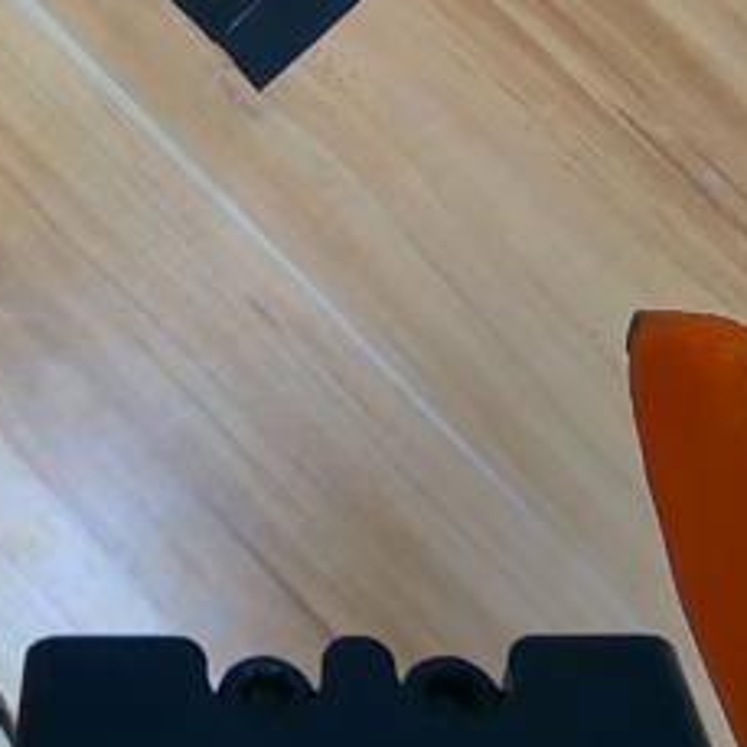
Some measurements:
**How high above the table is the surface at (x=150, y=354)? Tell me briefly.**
Its height is 0 mm.

